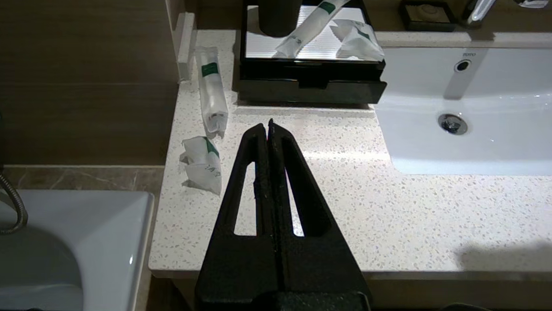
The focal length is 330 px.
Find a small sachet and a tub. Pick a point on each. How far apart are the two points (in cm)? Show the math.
Small sachet: pixel (204, 164), depth ≈ 40.2 cm
Tub: pixel (44, 248), depth ≈ 70.9 cm
Difference across the image ≈ 43.3 cm
Depth difference = 70.9 - 40.2 = 30.7 cm
Distance = √(difference across the image² + depth difference²) = √(43.3² + 30.7²) = 53.1 cm
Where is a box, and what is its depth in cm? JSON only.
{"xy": [309, 90], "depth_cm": 47.7}
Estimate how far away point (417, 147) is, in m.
0.647
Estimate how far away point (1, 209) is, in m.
0.663
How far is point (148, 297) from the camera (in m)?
0.584
